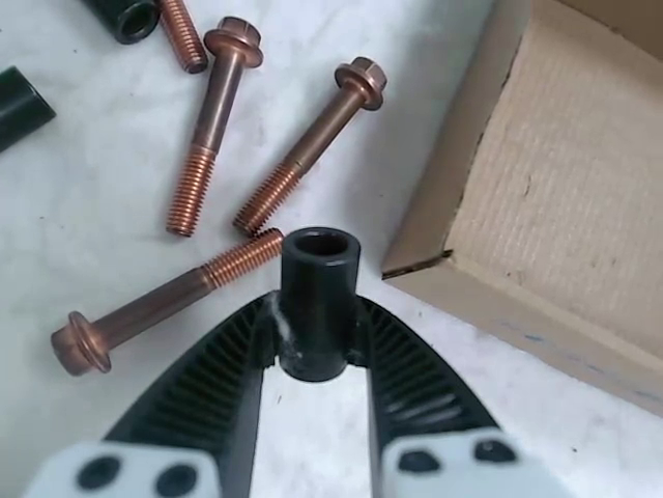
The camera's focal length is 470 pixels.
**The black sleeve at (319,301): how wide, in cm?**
Around 2.2 cm

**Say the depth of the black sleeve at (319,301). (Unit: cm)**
Around 11.9 cm

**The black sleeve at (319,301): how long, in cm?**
Around 4.3 cm

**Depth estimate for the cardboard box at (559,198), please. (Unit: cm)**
Around 21.2 cm

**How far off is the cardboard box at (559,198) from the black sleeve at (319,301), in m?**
Around 0.145 m

